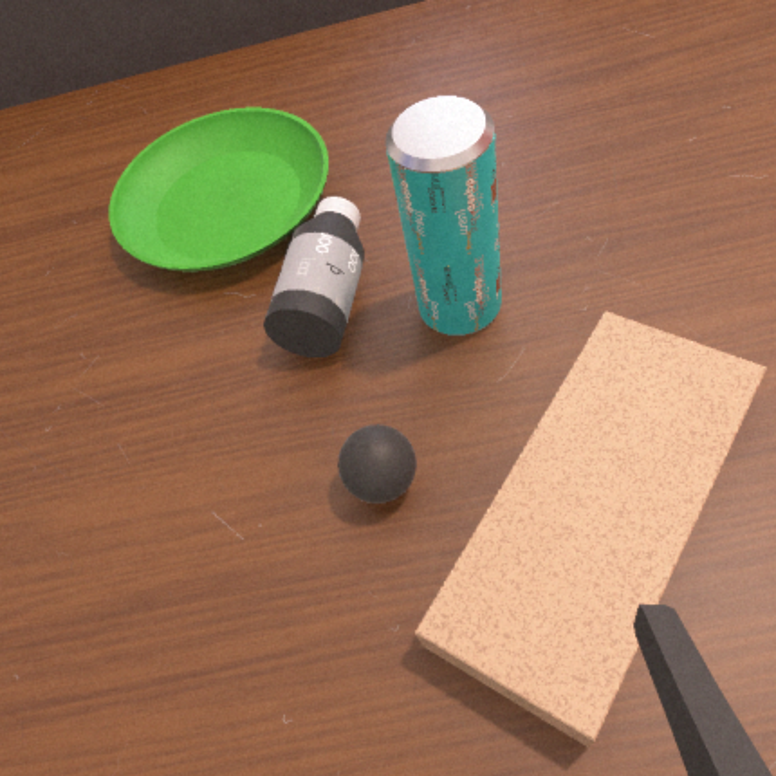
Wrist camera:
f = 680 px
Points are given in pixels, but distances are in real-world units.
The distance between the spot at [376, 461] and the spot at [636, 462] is 13.0 cm.
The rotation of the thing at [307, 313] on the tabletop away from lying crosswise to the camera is 79 deg.
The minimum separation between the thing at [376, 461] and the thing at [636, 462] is 4.6 cm.
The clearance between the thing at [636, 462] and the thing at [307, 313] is 13.4 cm.
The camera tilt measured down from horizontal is 55 deg.
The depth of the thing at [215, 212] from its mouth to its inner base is 2.0 cm.
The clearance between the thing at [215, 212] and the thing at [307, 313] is 1.0 cm.
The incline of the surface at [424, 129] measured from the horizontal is 0 deg.
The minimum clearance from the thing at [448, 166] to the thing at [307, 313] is 3.8 cm.
